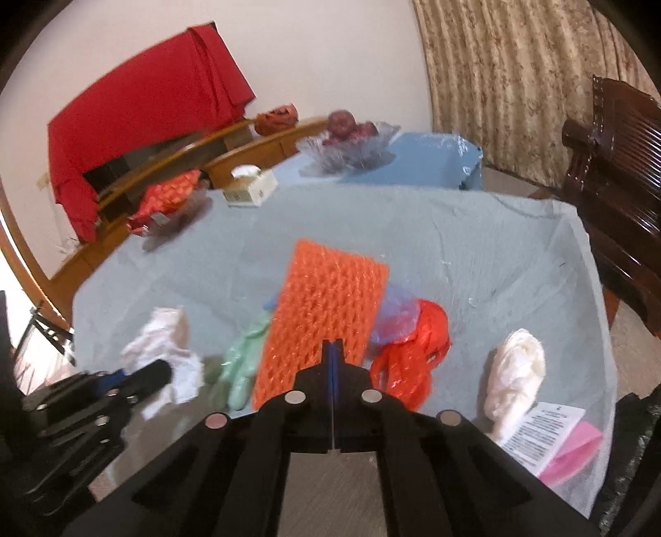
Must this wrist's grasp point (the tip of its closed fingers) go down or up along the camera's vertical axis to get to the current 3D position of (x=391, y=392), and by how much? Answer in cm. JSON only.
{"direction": "down", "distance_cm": 3.0}

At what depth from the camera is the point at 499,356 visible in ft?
0.472

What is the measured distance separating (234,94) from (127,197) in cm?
95.2

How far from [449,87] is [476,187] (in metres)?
1.618

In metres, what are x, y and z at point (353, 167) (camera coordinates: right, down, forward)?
(0.055, -0.269, 0.558)

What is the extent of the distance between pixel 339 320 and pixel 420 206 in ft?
0.918

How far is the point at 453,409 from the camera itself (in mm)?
152

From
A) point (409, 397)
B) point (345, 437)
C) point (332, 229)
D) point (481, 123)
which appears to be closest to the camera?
point (345, 437)

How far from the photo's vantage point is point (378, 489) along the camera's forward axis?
12.3cm

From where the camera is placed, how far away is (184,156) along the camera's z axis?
40.91 inches

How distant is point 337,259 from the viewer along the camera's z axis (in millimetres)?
151

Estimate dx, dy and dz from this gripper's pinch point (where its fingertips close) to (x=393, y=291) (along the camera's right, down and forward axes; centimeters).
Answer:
(4.6, -2.8, 5.9)

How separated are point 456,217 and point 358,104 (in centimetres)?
183.2

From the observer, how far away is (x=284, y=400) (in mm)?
77

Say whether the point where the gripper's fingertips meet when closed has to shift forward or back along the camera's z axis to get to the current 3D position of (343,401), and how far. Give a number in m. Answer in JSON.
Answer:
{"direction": "back", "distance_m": 0.050}

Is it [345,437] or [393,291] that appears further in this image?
[393,291]

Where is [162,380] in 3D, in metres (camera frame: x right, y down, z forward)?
(-0.108, 0.064, 0.127)

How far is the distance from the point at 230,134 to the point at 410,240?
119.5cm

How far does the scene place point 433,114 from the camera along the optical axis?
191.0cm

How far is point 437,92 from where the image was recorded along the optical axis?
5.614 feet

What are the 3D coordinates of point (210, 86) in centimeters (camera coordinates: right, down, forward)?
(-58.4, -94.7, 85.3)

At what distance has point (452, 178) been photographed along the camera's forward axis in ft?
1.873

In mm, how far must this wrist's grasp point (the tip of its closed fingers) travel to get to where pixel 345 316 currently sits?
20

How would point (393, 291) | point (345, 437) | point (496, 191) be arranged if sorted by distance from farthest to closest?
point (496, 191), point (393, 291), point (345, 437)

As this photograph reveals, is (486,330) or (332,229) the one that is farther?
(332,229)

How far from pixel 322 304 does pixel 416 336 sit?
0.075 m

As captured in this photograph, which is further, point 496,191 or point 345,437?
point 496,191
